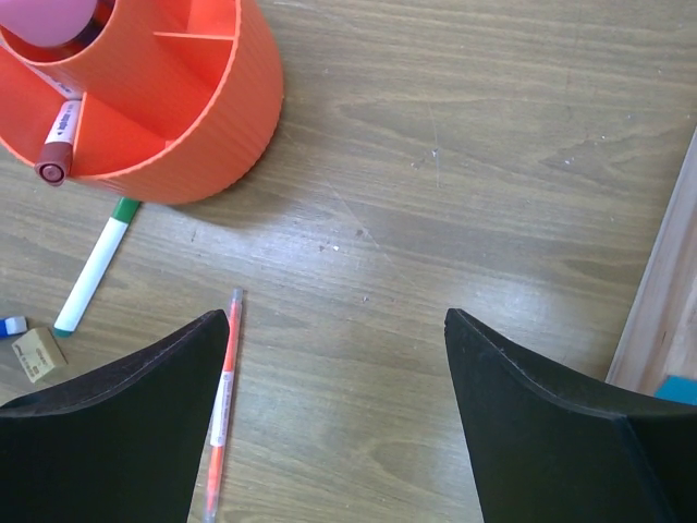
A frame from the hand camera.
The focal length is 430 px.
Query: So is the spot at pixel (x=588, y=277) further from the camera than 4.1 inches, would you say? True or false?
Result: true
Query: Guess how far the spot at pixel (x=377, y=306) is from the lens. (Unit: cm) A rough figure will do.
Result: Around 27 centimetres.
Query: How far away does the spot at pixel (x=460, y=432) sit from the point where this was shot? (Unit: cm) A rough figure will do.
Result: 26 centimetres, roughly.
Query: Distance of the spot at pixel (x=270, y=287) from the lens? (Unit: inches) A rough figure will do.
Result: That's 11 inches.
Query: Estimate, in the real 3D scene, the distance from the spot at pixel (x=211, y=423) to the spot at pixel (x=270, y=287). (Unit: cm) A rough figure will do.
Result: I get 10 centimetres.
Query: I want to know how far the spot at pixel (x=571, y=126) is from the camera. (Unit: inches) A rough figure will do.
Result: I'd say 10 inches.
